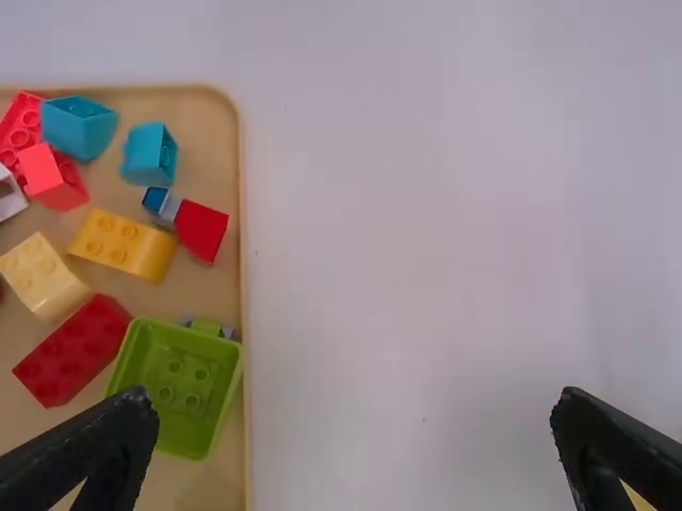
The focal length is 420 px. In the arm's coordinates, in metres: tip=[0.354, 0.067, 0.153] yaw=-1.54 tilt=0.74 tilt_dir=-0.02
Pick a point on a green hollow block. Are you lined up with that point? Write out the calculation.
Green hollow block: at (188, 367)
Spot straight below the gripper: (340, 390)
Offset right in the image ≈ -0.092 m
Offset up in the image ≈ 0.015 m
Image right, in the arm's axes = (cos(yaw), sin(yaw)) = (cos(-1.54), sin(-1.54)) = (0.031, -1.000)
Image up, in the arm's axes = (-sin(yaw), cos(yaw)) = (1.000, 0.031)
Move = offset right × image right + offset up × image up = -0.092 × (0.031, -1.000) + 0.015 × (1.000, 0.031) = (0.012, 0.092) m
New position = tip + move = (0.354, 0.067) + (0.012, 0.092) = (0.366, 0.159) m
Length of the move = √(0.012² + 0.092²) = 0.093 m
Lined up (within 0.02 m)? 0.093 ≥ 0.02, so no
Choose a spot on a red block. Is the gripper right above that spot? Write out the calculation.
Red block: at (83, 345)
Spot straight below the gripper: (340, 390)
Offset right in the image ≈ -0.155 m
Offset up in the image ≈ 0.028 m
Image right, in the arm's axes = (cos(yaw), sin(yaw)) = (cos(-1.54), sin(-1.54)) = (0.031, -1.000)
Image up, in the arm's axes = (-sin(yaw), cos(yaw)) = (1.000, 0.031)
Move = offset right × image right + offset up × image up = -0.155 × (0.031, -1.000) + 0.028 × (1.000, 0.031) = (0.023, 0.156) m
New position = tip + move = (0.354, 0.067) + (0.023, 0.156) = (0.377, 0.223) m
Length of the move = √(0.023² + 0.156²) = 0.158 m
Lined up (within 0.02 m)? 0.158 ≥ 0.02, so no
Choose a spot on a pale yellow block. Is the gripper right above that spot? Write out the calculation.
Pale yellow block: at (34, 268)
Spot straight below the gripper: (340, 390)
Offset right in the image ≈ -0.189 m
Offset up in the image ≈ 0.074 m
Image right, in the arm's axes = (cos(yaw), sin(yaw)) = (cos(-1.54), sin(-1.54)) = (0.031, -1.000)
Image up, in the arm's axes = (-sin(yaw), cos(yaw)) = (1.000, 0.031)
Move = offset right × image right + offset up × image up = -0.189 × (0.031, -1.000) + 0.074 × (1.000, 0.031) = (0.068, 0.191) m
New position = tip + move = (0.354, 0.067) + (0.068, 0.191) = (0.422, 0.258) m
Length of the move = √(0.068² + 0.191²) = 0.203 m
Lined up (within 0.02 m)? 0.203 ≥ 0.02, so no
